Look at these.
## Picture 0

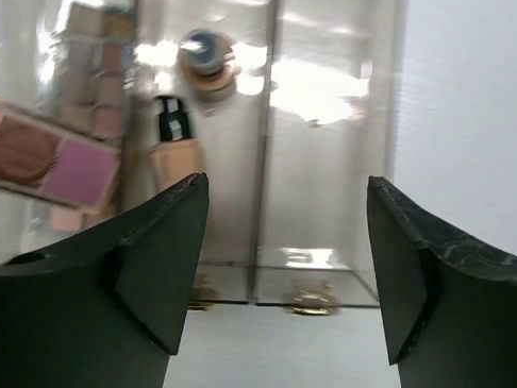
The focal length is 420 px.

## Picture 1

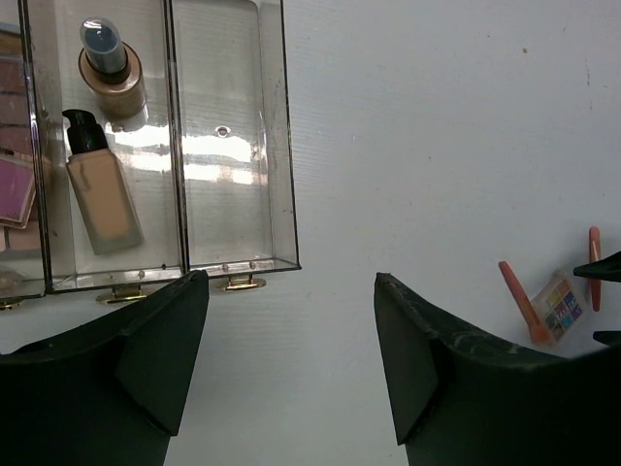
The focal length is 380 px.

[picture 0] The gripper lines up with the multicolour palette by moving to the left.
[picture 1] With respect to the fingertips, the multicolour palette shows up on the right side of the frame.
